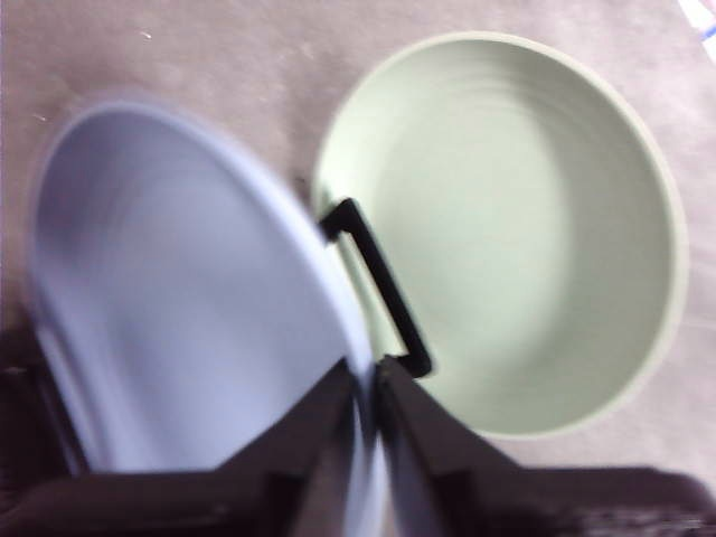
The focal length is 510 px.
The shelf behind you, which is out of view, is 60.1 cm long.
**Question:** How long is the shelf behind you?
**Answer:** The shelf behind you is 60.1 cm long.

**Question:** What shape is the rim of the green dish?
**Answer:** The rim of the green dish is round.

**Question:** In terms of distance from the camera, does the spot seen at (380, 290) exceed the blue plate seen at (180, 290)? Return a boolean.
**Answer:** true

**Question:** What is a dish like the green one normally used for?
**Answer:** Holding or serving food

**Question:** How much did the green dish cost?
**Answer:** I can't tell the green dish's price from a photo.

